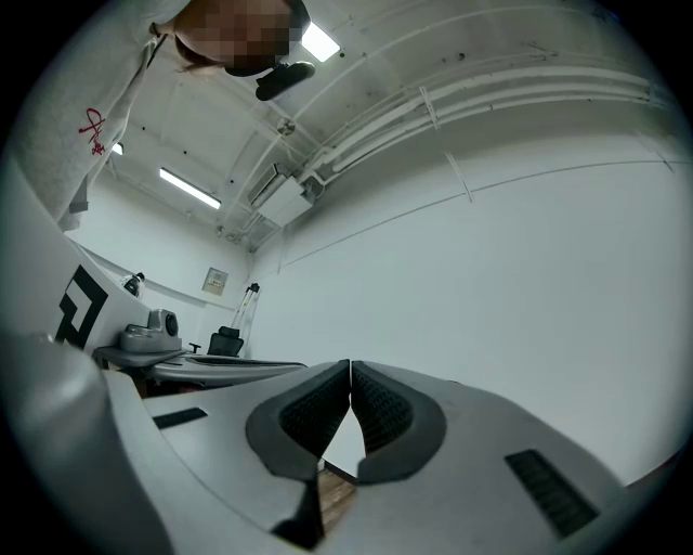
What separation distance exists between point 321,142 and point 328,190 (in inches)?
26.66

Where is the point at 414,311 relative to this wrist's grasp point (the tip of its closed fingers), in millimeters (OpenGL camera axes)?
(413, -155, -861)

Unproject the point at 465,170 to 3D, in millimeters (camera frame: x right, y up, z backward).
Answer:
(946, 876, -1023)

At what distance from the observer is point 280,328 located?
5.899ft

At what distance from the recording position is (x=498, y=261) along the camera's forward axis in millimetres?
737

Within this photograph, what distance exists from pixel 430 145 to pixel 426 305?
5.431 ft

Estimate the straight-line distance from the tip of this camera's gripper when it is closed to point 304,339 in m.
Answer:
1.533

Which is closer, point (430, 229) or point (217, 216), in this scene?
point (430, 229)

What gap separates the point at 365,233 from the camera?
146.5 centimetres

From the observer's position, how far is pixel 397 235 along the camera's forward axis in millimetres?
1236

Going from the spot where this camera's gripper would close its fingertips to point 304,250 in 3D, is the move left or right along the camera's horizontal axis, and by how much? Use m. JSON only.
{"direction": "left", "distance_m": 0.558}

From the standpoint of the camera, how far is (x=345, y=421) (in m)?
0.925

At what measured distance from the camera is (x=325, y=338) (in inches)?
52.53

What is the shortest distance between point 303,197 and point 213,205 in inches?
58.49

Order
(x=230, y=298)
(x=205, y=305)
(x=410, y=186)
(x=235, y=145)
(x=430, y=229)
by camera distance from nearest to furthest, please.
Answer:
(x=430, y=229) < (x=410, y=186) < (x=235, y=145) < (x=205, y=305) < (x=230, y=298)

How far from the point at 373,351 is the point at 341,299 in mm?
508

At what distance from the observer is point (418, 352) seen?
33.87 inches

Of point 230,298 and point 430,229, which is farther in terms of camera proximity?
point 230,298

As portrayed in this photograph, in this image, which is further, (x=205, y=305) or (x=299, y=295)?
(x=205, y=305)

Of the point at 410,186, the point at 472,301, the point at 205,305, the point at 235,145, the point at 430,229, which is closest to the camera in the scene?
the point at 472,301

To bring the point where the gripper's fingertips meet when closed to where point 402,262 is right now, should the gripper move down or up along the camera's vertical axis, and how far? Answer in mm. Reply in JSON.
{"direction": "up", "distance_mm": 163}

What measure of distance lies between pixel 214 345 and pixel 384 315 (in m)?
2.327

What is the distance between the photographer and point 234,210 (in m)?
2.578

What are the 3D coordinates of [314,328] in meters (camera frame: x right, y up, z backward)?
(-0.317, -0.468, -1.454)

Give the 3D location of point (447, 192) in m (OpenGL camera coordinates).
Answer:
(0.769, 0.668, -1.074)

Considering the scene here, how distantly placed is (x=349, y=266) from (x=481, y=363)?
118.4cm

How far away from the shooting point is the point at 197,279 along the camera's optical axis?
2.582 m
